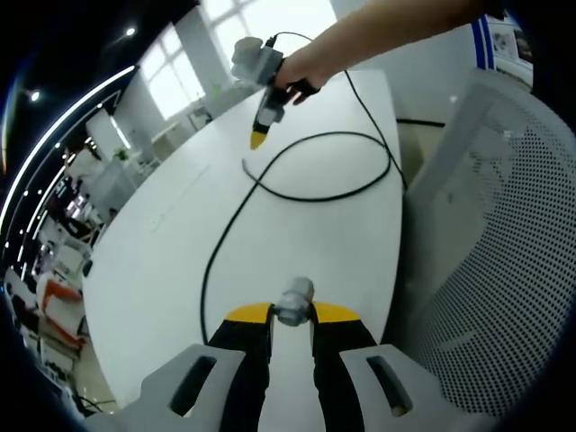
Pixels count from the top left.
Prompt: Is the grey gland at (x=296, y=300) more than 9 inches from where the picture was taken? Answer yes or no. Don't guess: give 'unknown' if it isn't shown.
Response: no

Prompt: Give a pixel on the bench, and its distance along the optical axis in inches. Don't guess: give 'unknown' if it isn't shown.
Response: (x=163, y=234), 16.2 inches

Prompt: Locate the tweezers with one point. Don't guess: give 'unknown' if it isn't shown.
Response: unknown

